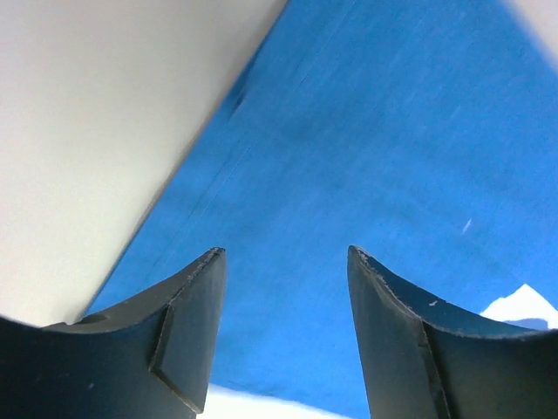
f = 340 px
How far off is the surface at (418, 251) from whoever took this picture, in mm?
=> 243 mm, roughly.
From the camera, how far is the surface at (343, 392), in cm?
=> I'd say 31.7 cm.
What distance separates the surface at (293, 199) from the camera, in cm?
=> The depth is 21.1 cm.
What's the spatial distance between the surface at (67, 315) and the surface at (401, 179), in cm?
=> Around 24.2 cm.
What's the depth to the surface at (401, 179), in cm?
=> 21.2 cm, roughly.
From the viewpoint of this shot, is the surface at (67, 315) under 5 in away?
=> Nope
